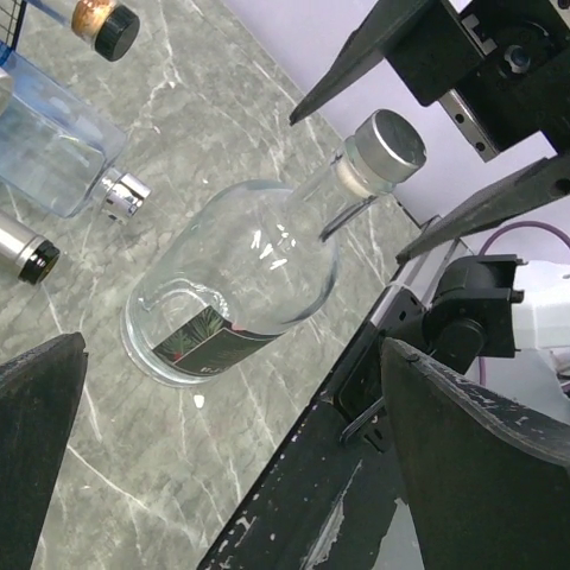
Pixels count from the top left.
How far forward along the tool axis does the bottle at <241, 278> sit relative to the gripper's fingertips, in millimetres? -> 101 mm
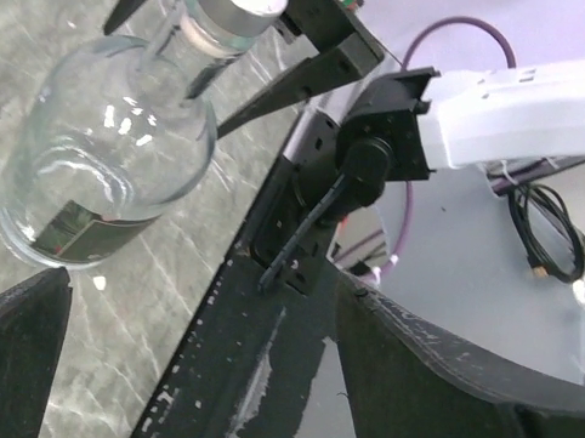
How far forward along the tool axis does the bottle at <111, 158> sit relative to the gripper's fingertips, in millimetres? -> 94 mm
